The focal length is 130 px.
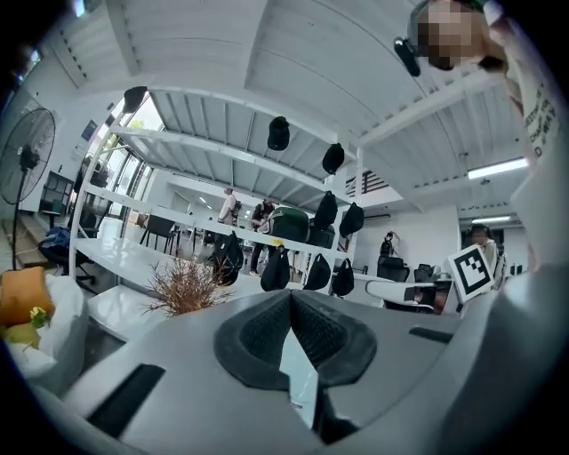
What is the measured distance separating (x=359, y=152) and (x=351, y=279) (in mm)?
1116

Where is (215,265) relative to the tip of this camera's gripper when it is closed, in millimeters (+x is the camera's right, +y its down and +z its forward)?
(-338, 130, 458)

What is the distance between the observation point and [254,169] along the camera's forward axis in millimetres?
847

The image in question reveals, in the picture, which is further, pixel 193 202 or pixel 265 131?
pixel 193 202

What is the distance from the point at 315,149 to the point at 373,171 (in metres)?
1.68

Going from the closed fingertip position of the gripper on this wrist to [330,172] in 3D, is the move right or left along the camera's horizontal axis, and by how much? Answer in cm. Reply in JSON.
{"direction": "right", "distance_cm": 30.8}

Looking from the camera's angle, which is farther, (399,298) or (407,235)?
(407,235)

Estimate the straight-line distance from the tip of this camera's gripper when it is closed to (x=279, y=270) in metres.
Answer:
0.59

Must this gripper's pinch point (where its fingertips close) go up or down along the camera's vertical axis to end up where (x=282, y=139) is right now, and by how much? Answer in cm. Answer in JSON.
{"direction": "up", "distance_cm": 58.9}

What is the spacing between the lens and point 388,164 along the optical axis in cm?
211.8

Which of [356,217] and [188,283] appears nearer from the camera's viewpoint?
[188,283]

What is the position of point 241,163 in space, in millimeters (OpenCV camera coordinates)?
(-291, -405, 791)

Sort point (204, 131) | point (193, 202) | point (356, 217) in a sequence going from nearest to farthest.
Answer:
point (356, 217), point (204, 131), point (193, 202)

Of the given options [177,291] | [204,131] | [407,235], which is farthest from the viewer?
[407,235]

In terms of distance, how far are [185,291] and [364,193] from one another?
186.83 inches

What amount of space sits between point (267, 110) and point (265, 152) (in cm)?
50.9

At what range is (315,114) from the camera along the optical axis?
152.8cm

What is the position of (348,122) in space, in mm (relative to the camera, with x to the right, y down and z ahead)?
(909, -1546, 1599)

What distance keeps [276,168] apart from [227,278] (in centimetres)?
66.8

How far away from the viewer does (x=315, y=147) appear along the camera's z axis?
1.05 m

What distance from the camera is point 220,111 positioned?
2.567 feet

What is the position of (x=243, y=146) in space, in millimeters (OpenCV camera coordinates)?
(-446, -817, 1218)

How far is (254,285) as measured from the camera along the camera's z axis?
0.99 meters

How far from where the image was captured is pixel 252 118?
2.739 feet

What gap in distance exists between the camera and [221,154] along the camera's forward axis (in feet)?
2.15

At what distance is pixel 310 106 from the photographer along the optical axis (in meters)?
1.50

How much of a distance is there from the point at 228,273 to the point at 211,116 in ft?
3.96
